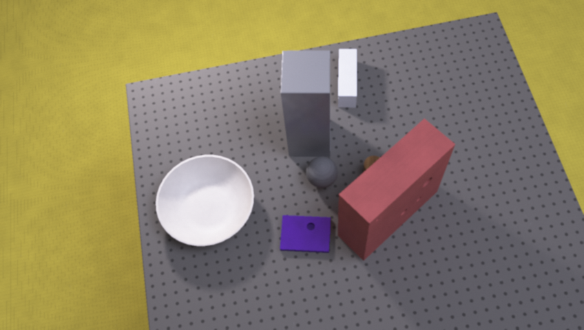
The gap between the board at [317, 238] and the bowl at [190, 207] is 6 centimetres.
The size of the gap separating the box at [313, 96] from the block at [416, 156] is 12 centimetres.
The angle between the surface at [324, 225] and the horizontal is 0 degrees.
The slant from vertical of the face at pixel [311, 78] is 90 degrees.
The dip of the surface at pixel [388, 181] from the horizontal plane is 0 degrees.
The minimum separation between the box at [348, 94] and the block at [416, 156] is 16 centimetres.
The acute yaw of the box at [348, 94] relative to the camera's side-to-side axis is 87 degrees.
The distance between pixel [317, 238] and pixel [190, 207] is 24 centimetres.
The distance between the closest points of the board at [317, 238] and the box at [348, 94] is 23 centimetres.
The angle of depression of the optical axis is 64 degrees.
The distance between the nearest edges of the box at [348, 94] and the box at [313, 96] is 3 centimetres.
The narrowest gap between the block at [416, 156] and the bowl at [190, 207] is 15 centimetres.
